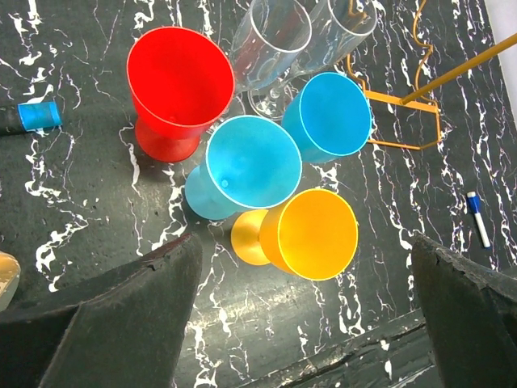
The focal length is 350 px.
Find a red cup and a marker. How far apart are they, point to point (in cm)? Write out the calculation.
Red cup: at (180, 74), depth ≈ 32.8 cm
Marker: at (18, 119), depth ≈ 34.7 cm
Gap across the image ≈ 17.5 cm
Depth gap = 34.7 − 32.8 = 1.9 cm
Total distance = √(gap across the image² + depth gap²) = √(17.5² + 1.9²) = 17.6 cm
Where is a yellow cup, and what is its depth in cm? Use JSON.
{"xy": [299, 236], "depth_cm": 40.1}
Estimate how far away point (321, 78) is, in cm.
35.0
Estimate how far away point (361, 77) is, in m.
0.58
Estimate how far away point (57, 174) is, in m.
0.37
